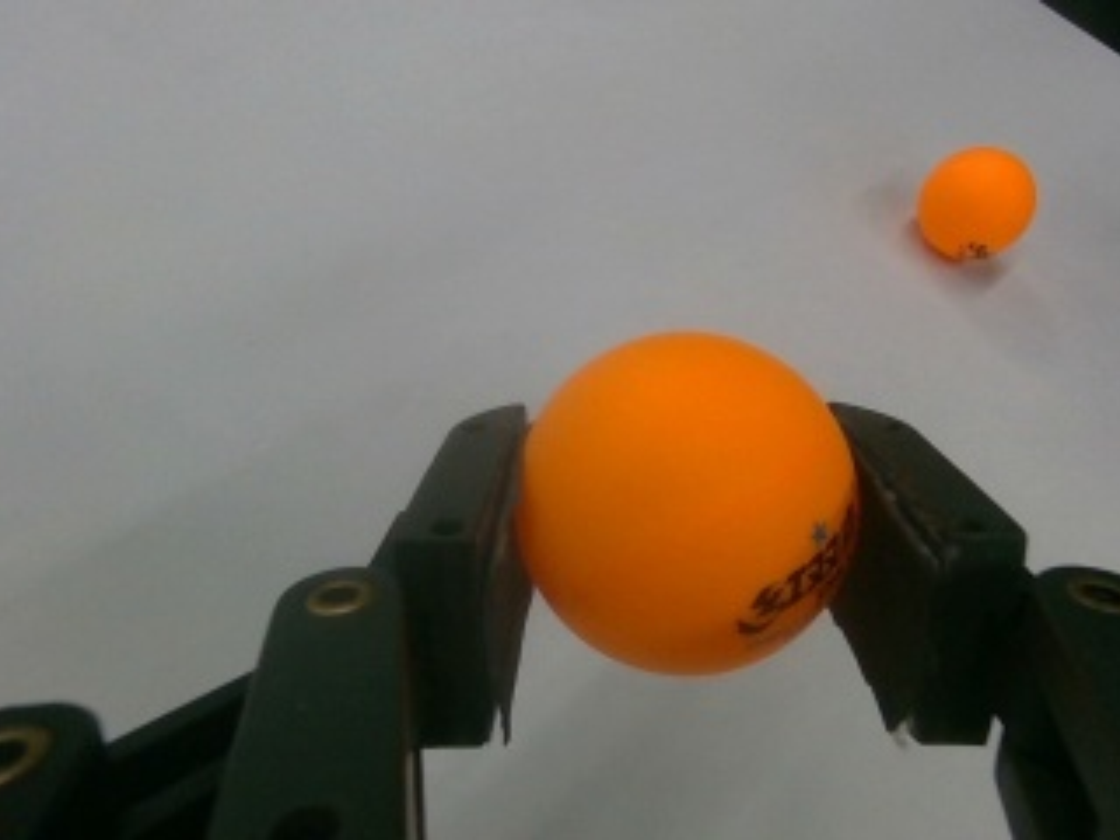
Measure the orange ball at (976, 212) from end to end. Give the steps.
Real size ≈ 3.8 cm
Opposite edges: (976, 148), (976, 257)
Size in the image = 257 - 148 = 109 px
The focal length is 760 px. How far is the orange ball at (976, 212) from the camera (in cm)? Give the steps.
Depth = focal length * real size / size in the image = 760 * 3.8 / 109 = 26.5 cm
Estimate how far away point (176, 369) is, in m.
0.192
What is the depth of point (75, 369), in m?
0.186
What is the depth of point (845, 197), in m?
0.295
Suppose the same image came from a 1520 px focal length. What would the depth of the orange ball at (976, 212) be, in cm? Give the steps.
Depth = focal length * real size / size in the image = 1520 * 3.8 / 109 = 53.0 cm
